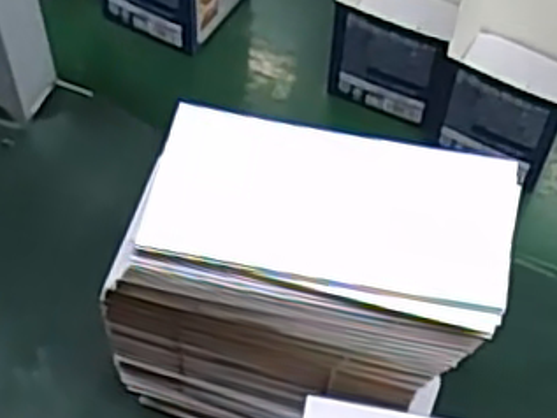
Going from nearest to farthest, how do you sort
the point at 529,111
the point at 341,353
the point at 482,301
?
the point at 482,301 < the point at 341,353 < the point at 529,111

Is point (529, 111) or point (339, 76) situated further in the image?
point (339, 76)

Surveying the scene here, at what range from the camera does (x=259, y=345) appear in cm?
46.5

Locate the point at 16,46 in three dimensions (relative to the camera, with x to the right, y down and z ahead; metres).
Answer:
(-0.161, -0.100, 0.626)

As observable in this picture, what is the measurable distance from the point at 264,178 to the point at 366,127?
0.862ft

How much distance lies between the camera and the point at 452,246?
431 mm

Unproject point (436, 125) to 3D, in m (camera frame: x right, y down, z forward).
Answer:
(0.106, -0.056, 0.672)

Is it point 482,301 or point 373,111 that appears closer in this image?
point 482,301

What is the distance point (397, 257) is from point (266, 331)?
0.228 ft

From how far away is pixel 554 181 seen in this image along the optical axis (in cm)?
66.7

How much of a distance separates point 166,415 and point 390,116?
255 millimetres

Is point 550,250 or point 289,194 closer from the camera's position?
point 289,194

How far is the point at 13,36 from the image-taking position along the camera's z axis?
619 mm

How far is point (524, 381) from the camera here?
1.875 ft

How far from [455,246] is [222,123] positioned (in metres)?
0.119

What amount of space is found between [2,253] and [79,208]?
0.054 m

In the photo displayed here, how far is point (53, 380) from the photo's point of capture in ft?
1.922

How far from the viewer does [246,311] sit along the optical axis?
45.0 centimetres

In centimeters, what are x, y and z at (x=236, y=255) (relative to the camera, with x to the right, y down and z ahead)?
(-1.8, 2.0, 43.1)

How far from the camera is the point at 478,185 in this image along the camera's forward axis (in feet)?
1.463

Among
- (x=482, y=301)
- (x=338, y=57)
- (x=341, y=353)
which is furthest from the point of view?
(x=338, y=57)

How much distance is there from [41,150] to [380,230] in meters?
0.306

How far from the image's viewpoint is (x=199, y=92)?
2.414 ft
